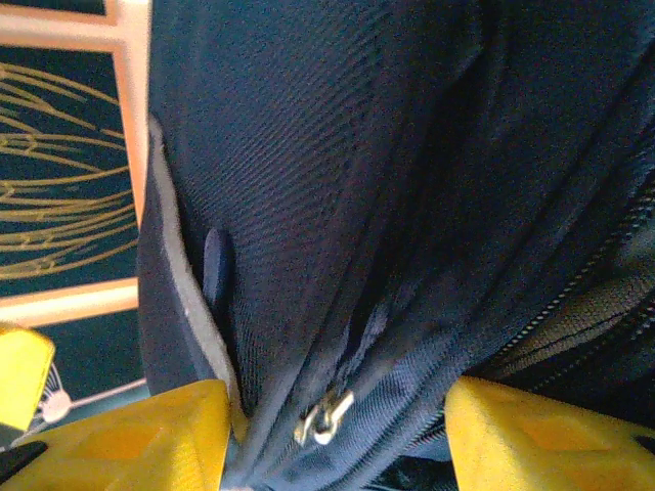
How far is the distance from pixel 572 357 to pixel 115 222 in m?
0.588

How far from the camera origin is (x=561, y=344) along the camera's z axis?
0.077 m

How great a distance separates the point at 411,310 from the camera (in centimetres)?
8.7

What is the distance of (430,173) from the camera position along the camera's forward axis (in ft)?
0.270

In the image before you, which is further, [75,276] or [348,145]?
[75,276]

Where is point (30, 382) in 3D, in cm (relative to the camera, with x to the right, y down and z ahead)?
(-14.3, 6.4, 19.3)

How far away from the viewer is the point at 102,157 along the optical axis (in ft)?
1.771

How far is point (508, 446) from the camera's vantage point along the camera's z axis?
0.063m

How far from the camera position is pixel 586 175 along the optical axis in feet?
0.225

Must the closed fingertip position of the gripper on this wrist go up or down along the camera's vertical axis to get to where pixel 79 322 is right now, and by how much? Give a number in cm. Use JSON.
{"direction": "down", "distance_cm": 6.5}

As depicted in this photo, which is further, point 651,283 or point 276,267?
point 276,267

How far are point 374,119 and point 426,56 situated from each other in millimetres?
14

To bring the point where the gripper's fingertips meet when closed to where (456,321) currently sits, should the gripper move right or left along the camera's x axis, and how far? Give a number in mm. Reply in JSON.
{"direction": "right", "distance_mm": 24}

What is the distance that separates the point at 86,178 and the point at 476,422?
1.935 feet

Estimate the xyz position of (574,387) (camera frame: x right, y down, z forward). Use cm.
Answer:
(4.8, 2.6, 7.7)

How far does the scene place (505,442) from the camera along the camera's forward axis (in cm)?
6.4

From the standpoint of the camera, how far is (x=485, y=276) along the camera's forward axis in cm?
7.8

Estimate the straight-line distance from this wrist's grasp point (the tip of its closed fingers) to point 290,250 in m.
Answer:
0.037

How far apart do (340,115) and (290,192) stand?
2.4 cm

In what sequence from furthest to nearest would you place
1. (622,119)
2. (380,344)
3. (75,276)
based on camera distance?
1. (75,276)
2. (380,344)
3. (622,119)

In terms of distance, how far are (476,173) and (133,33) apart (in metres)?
0.616

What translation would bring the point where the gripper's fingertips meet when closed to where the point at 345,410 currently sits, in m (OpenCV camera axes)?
(0.002, 0.004, 0.004)

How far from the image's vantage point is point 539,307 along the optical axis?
0.253 feet

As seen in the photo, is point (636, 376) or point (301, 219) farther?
point (301, 219)

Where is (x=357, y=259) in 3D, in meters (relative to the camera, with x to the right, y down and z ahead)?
(0.007, 0.002, 0.087)

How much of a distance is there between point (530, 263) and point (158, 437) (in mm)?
72

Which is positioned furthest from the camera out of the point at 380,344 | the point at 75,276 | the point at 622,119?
the point at 75,276
